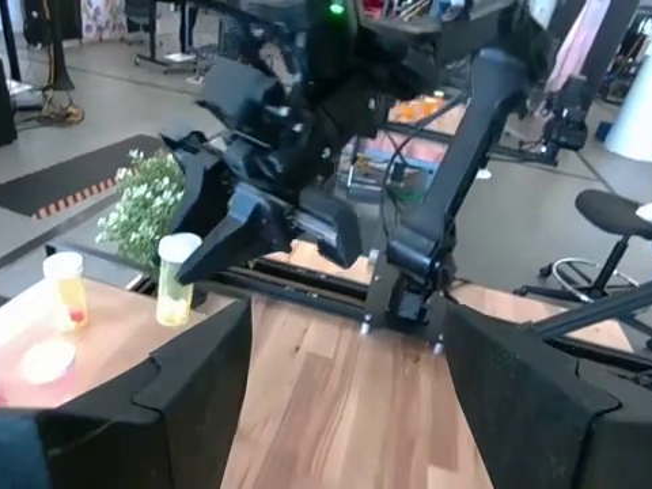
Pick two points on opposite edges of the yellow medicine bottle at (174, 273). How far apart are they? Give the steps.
Real size: about 6.6 cm
Opposite edges: (167, 324), (181, 233)
Size in pixels = sqrt((181 - 167)^2 + (324 - 233)^2) = 92 px
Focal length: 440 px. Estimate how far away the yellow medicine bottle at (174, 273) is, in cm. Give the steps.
Depth = focal length * real size / size in pixels = 440 * 6.6 / 92 = 31.6 cm
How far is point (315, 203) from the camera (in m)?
0.28
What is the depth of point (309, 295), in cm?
66.4
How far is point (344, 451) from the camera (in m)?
0.46
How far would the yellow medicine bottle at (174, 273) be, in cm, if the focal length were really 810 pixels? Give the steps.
Depth = focal length * real size / size in pixels = 810 * 6.6 / 92 = 58.1 cm
